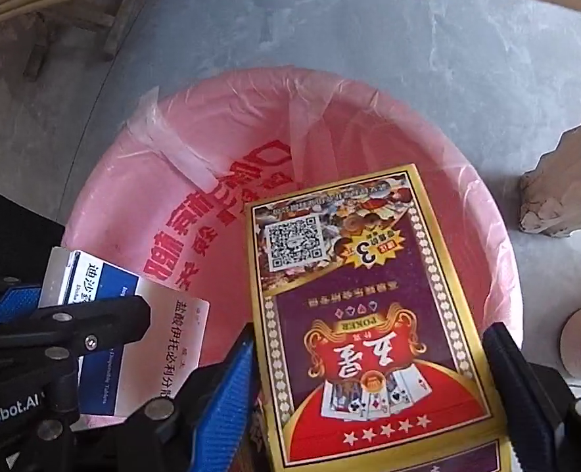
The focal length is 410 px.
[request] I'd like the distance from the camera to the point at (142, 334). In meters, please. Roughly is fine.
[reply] Roughly 0.15 m
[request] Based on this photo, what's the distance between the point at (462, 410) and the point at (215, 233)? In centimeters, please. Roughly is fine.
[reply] Roughly 28 cm
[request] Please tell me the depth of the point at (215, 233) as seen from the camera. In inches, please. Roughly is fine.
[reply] Roughly 14 in
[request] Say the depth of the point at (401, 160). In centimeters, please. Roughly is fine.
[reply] Roughly 20 cm
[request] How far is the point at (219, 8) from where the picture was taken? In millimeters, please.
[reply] Roughly 559 mm
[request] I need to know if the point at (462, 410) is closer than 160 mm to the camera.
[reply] Yep
